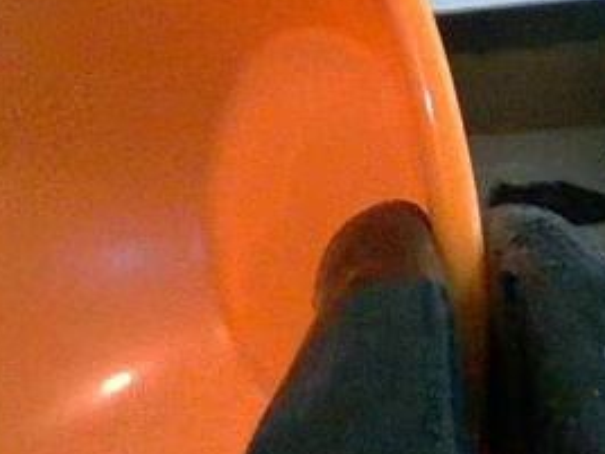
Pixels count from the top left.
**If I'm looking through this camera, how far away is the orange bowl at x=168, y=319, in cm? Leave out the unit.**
21.5

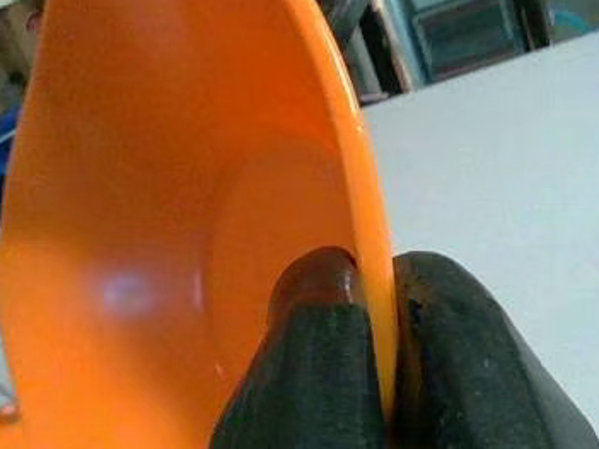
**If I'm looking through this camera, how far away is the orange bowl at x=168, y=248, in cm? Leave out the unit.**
21.0

